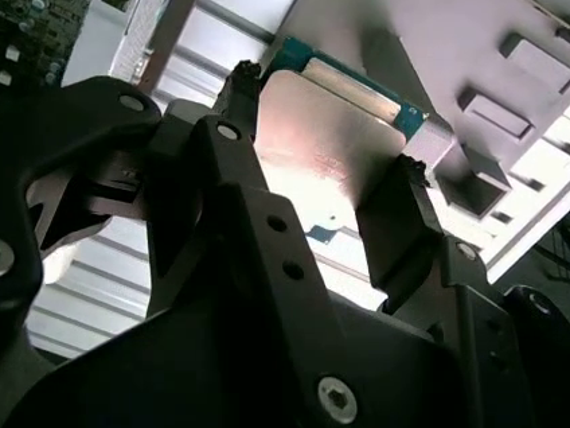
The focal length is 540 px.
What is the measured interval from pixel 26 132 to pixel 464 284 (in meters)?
0.082

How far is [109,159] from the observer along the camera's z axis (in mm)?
99

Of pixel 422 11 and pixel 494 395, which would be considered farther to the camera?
pixel 422 11

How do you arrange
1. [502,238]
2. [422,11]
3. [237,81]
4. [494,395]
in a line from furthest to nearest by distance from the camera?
1. [502,238]
2. [422,11]
3. [237,81]
4. [494,395]

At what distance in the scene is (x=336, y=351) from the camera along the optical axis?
0.070 meters

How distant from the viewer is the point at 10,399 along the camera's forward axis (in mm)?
62

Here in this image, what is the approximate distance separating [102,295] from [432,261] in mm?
466

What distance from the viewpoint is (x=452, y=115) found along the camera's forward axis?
0.403 metres

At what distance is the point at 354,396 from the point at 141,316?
0.511 metres

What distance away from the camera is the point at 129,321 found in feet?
1.804

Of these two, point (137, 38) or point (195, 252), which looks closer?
point (195, 252)

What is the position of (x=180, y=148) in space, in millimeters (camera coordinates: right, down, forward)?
(-21, -13, 106)

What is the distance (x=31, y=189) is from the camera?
3.11 inches

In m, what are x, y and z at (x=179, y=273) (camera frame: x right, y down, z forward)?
(-0.019, 0.010, 0.095)

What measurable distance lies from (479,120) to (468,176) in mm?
61

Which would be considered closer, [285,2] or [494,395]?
[494,395]

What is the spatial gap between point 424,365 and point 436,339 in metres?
0.011

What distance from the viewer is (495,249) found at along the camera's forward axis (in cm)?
49.1

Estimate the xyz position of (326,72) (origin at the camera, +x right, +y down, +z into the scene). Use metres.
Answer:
(0.010, -0.036, 0.133)

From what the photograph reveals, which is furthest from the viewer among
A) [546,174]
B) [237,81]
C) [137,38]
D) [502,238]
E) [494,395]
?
[502,238]

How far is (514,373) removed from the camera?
0.085m

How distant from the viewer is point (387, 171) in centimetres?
14.9
